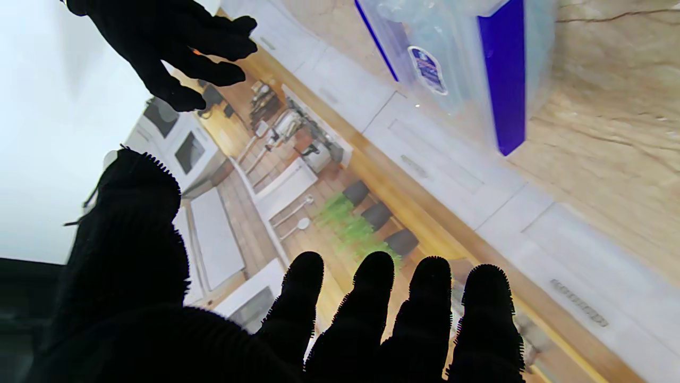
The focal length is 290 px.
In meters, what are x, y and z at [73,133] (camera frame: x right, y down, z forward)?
(-1.061, -0.277, 1.174)

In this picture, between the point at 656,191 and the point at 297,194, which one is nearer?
the point at 656,191

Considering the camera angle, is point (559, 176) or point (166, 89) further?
point (559, 176)

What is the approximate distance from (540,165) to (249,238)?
620mm

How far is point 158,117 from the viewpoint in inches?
44.76

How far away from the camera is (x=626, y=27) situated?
0.565ft

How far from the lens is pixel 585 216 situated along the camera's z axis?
404 mm

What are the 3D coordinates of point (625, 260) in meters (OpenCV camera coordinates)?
(0.406, 0.081, 0.396)

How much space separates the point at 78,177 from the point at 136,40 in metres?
1.436

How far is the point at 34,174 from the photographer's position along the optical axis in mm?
1243

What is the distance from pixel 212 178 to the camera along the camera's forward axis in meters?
0.946

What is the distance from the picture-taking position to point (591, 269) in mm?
412

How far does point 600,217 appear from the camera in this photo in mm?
375

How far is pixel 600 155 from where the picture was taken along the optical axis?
0.921ft

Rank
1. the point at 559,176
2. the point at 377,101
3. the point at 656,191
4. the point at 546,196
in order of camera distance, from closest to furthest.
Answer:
the point at 656,191
the point at 559,176
the point at 546,196
the point at 377,101

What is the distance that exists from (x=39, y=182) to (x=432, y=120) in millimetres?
1661

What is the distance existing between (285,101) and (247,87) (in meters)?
0.173

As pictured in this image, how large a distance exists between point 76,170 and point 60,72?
43.5 cm

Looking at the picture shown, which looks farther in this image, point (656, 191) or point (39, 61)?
point (39, 61)

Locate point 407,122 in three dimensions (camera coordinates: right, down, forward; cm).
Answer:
(16.7, -17.8, 65.1)

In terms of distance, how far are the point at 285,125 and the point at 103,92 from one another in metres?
0.822

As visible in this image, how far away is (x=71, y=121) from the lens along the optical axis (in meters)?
1.146

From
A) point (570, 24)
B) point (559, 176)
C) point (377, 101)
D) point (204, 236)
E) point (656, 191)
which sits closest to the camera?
point (570, 24)
